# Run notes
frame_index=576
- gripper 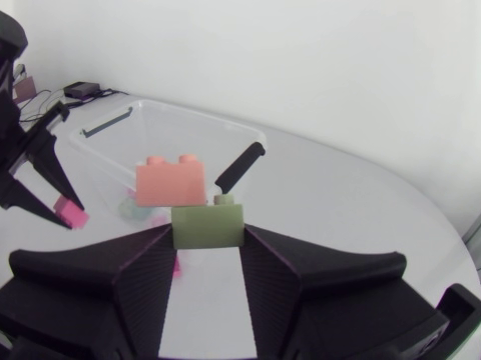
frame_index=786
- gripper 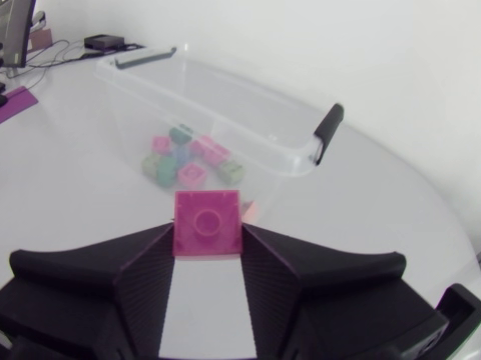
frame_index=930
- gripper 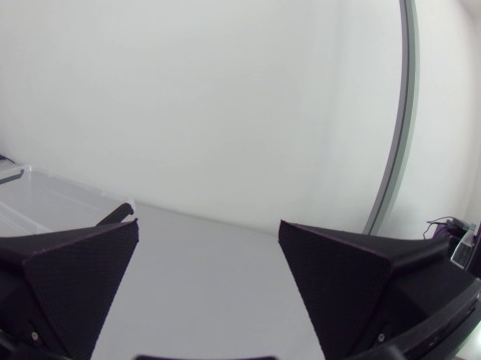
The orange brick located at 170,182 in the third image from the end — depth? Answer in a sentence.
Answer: I'd estimate 10.0 cm.
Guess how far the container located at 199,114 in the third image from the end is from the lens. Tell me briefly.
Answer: Estimated at 37.3 cm.
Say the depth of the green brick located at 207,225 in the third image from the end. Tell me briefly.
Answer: Approximately 9.9 cm.
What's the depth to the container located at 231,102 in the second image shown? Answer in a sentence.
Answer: The depth is 35.0 cm.
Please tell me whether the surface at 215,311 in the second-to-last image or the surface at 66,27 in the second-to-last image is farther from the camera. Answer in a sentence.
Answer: The surface at 66,27 in the second-to-last image is more distant.
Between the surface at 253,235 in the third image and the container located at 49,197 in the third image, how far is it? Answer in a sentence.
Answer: It comes to 63.2 cm.
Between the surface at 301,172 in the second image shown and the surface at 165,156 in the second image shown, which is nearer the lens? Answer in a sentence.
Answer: That would be the surface at 301,172 in the second image shown.
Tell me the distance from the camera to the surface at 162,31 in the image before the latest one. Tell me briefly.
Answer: 77.3 cm.
